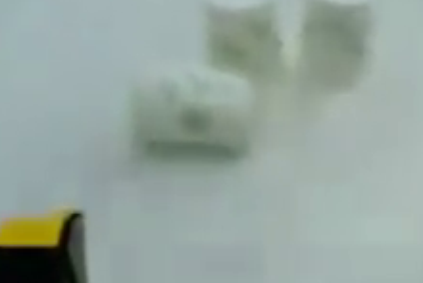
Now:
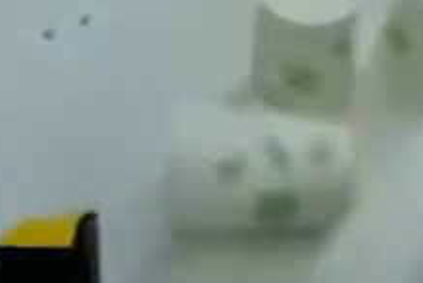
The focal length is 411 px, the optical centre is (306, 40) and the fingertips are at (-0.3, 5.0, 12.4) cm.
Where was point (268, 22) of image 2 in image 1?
[213, 10]
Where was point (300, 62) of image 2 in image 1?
[233, 39]
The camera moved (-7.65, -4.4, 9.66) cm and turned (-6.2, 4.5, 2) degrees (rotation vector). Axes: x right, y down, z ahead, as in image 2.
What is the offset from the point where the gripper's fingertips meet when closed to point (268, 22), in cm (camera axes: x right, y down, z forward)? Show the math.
Match in image 1: (213, 10)
Lens distortion: small
Without the rotation = (213, 10) rotated by (6.2, -4.5, -2) degrees = (175, -32)
Parallax in x = 175 - 268 = -93 px
Pixels from centre = 175 - 306 = -131 px
Depth = (focal length * move right - pixels from centre * move ahead) / parallax = (411 * (-7.65) - (-131) * 9.66) / (-93) = (-3144.15 - (-1265.46)) / (-93) = -1878.69 / (-93) = 20.2 cm
Right of the camera = (x - centre x) * depth / focal length = (268 - 306) * 20.2 / 411 = -1.9 cm
Down from the camera = (y - centre y) * depth / focal length = (22 - 40) * 20.2 / 411 = -0.9 cm
From the fingertips = (right, down, depth) - fingertips = (-1.9, -0.9, 20.2) - (-0.3, 5.0, 12.4) = (-1.6, -5.9, 7.8) cm
Between the fingers? no
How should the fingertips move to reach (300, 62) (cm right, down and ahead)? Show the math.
Match in image 1: (233, 39)
Lens distortion: small
Without the rotation = (233, 39) rotated by (6.2, -4.5, -2) degrees = (198, -3)
Parallax in x = 198 - 300 = -102 px
Pixels from centre = 198 - 306 = -108 px
Depth = (focal length * move right - pixels from centre * move ahead) / parallax = (411 * (-7.65) - (-108) * 9.66) / (-102) = (-3144.15 - (-1043.28)) / (-102) = -2100.87 / (-102) = 20.6 cm
Right of the camera = (x - centre x) * depth / focal length = (300 - 306) * 20.6 / 411 = -0.3 cm
Down from the camera = (y - centre y) * depth / focal length = (62 - 40) * 20.6 / 411 = 1.1 cm
From the fingertips = (right, down, depth) - fingertips = (-0.3, 1.1, 20.6) - (-0.3, 5.0, 12.4) = (0.0, -3.9, 8.2) cm
Between the fingers? no
